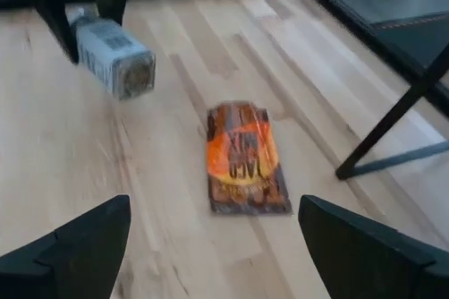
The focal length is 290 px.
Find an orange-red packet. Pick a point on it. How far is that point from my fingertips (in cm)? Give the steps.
Where the fingertips would meet: pixel (218, 208), depth ~ 10.9 cm
Orange-red packet: pixel (248, 188), depth ~ 29.1 cm
Forward = object depth - fingertip depth = 29.1 - 10.9 = 18.2 cm
Right of the fingertips ~ 4.7 cm
Down from the fingertips ~ 1.1 cm
Distance = sqrt(forward**2 + right**2 + down**2) = sqrt(18.2**2 + 4.7**2 + 1.1**2) = 18.8 cm
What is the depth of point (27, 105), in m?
0.339
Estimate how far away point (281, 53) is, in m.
0.434
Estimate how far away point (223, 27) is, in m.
0.465
